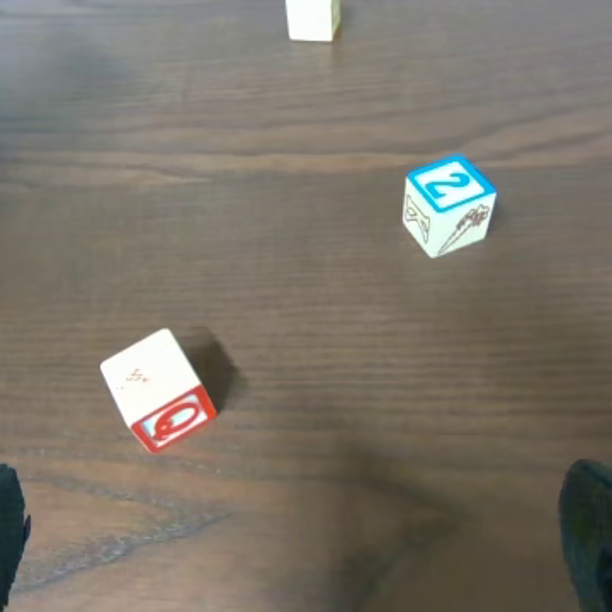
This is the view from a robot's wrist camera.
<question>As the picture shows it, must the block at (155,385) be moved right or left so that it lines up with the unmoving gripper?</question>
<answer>right</answer>
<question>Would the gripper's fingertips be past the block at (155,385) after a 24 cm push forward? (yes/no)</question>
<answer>Yes</answer>
